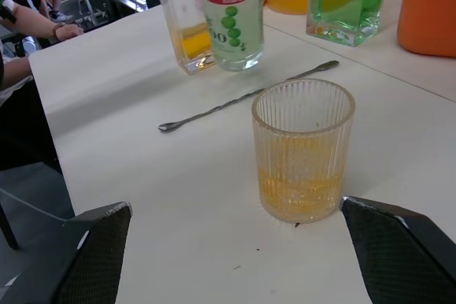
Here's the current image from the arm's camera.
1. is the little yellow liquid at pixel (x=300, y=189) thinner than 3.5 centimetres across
no
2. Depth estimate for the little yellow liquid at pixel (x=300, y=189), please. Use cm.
23.6 centimetres
